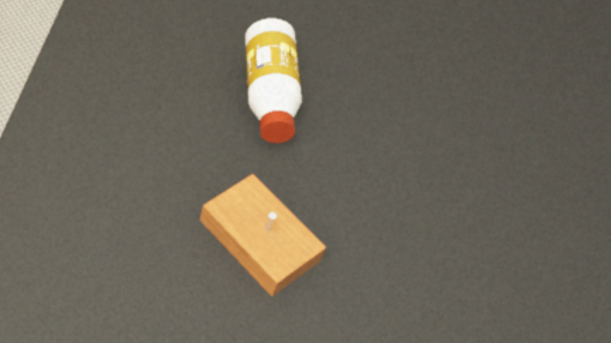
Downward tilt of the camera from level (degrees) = 51
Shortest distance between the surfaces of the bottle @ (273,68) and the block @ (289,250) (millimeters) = 46
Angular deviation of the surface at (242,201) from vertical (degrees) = 90
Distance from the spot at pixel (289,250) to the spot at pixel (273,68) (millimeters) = 175
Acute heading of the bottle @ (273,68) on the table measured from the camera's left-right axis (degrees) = 85
